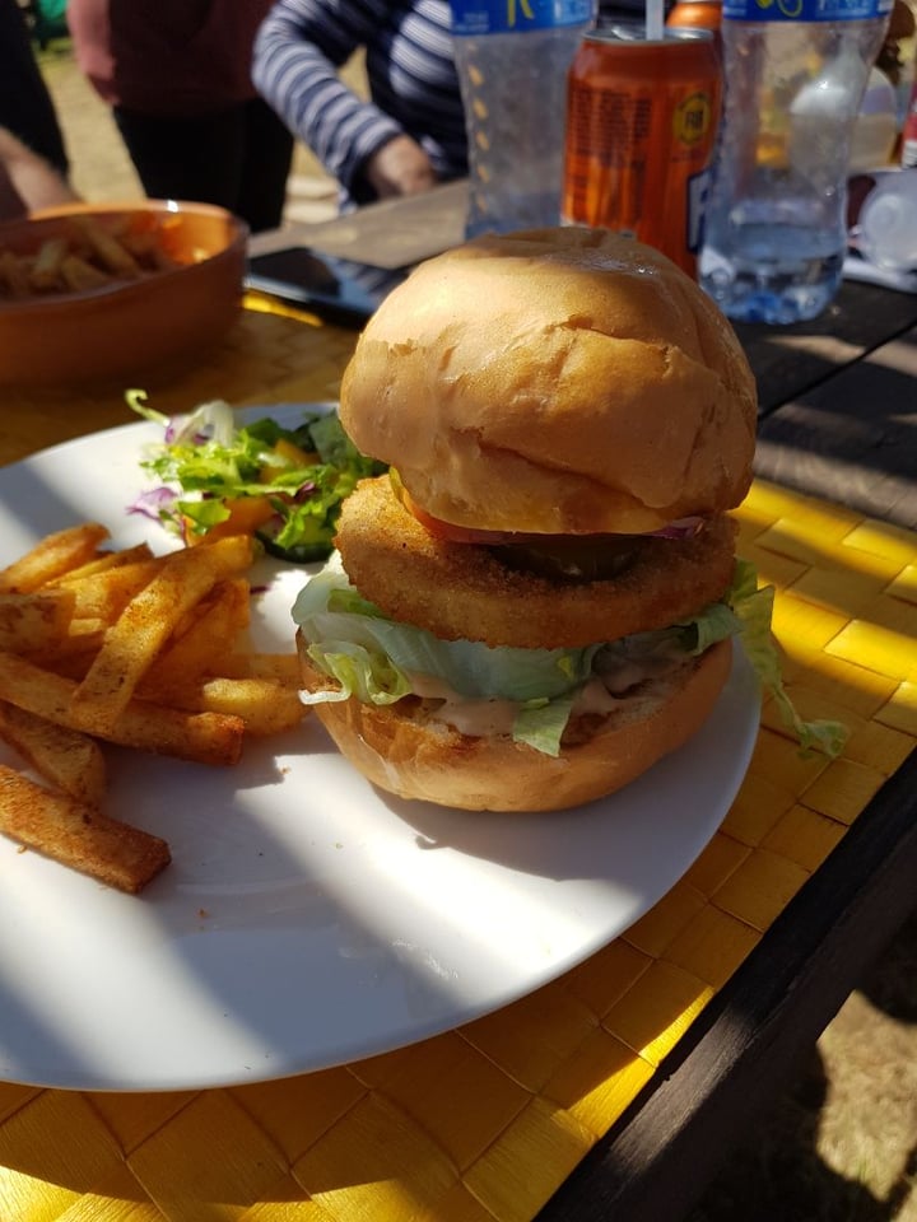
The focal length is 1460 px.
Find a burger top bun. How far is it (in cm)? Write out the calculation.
Pixel: (554, 388)
Endpoints: (352, 362), (753, 411)
Apparent size = √((753 − 352)² + (411 − 362)²) = 404 px
Physical size ≈ 9.9 cm
Distance = focal length × physical size ÷ apparent size = 1460 × 9.9 ÷ 404 = 35.8 cm
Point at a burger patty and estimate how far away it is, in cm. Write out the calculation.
Pixel: (512, 591)
Endpoints: (344, 564), (718, 595)
Apparent size = √((718 − 344)² + (595 − 564)²) = 375 px
Physical size ≈ 9.8 cm
Distance = focal length × physical size ÷ apparent size = 1460 × 9.8 ÷ 375 = 38.2 cm
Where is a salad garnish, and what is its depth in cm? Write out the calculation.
Pixel: (250, 476)
Endpoints: (140, 463), (380, 474)
Apparent size = √((380 − 140)² + (474 − 463)²) = 240 px
Physical size ≈ 8.6 cm
Distance = focal length × physical size ÷ apparent size = 1460 × 8.6 ÷ 240 = 52.3 cm
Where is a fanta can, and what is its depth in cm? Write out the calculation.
Pixel: (643, 134)
Endpoints: (641, 24), (643, 241)
Apparent size = √((643 − 641)² + (241 − 24)²) = 217 px
Physical size ≈ 8.6 cm
Distance = focal length × physical size ÷ apparent size = 1460 × 8.6 ÷ 217 = 57.9 cm
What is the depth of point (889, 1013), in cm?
54.5
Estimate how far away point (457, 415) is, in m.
0.35
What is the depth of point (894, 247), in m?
0.69
